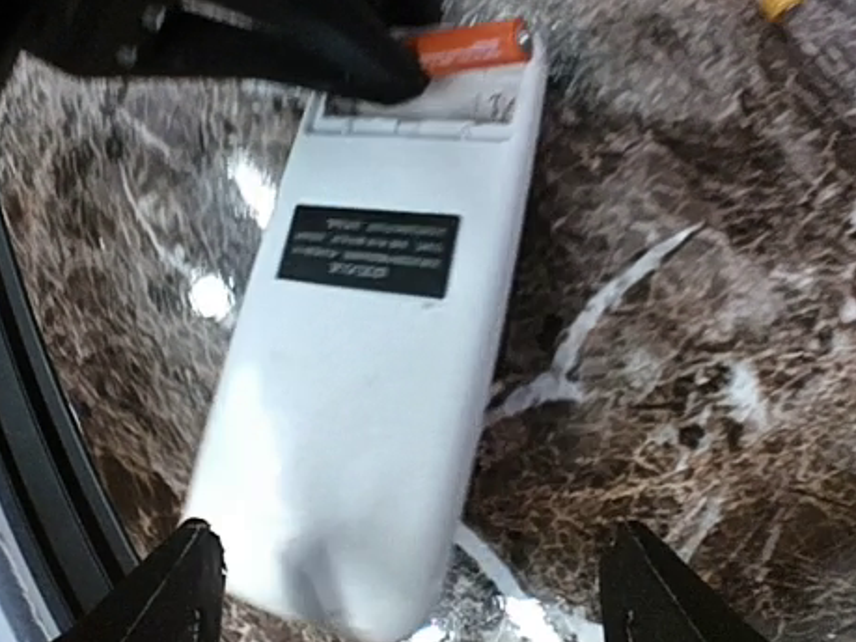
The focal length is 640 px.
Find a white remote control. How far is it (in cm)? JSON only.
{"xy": [345, 422], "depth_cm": 11.3}
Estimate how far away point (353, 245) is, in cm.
12.6
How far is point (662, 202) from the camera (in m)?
0.136
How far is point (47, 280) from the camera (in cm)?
19.5
